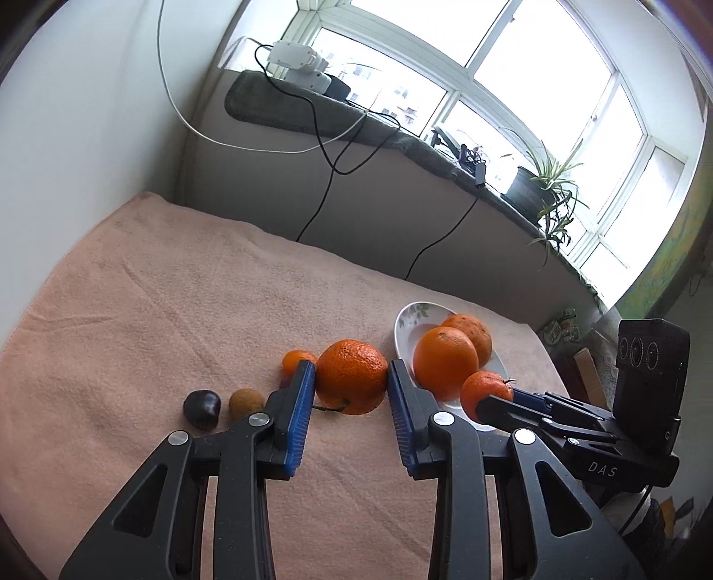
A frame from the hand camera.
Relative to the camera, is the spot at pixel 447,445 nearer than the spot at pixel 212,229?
Yes
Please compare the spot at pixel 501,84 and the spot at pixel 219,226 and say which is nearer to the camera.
That would be the spot at pixel 219,226.
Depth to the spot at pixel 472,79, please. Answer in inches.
Approximately 34.2in.
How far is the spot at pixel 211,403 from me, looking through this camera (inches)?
That's 5.9in.
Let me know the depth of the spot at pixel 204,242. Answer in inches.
It's 10.9in away.
